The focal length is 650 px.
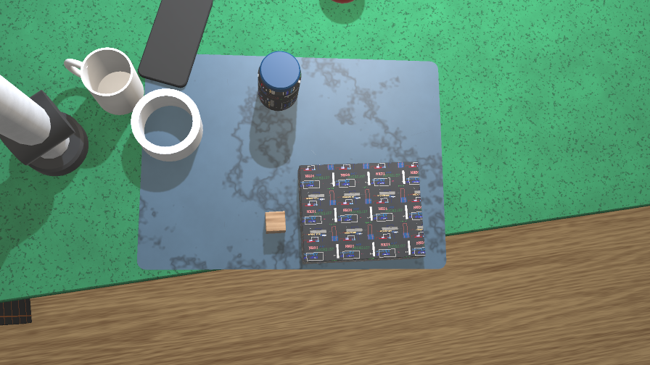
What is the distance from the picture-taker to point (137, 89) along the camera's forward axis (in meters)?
0.943

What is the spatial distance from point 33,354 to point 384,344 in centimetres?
93.6

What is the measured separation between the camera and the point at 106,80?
98.2 cm

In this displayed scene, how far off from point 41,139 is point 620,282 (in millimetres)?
1680

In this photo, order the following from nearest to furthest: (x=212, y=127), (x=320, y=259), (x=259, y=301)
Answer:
(x=320, y=259), (x=212, y=127), (x=259, y=301)

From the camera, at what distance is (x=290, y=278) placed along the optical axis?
5.985ft

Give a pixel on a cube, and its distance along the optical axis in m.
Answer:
(275,222), 0.943 m

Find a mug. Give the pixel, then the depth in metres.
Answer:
(109, 79), 0.983 metres

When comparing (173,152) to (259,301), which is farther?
(259,301)

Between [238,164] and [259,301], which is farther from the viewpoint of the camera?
[259,301]

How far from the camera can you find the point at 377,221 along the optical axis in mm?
942

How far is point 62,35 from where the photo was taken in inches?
39.06

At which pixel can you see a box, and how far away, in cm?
[360, 212], 94.2 cm

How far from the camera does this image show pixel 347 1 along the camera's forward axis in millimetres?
1017

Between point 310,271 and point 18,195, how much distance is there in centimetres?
100.5

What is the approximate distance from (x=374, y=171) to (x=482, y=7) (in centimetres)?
35.0

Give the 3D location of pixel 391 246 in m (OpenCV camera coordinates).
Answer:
(0.095, 0.092, 0.938)

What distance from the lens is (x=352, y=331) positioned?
181.5 cm

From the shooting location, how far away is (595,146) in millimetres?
1048

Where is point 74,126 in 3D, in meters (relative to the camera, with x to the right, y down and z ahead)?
(-0.358, -0.080, 0.933)
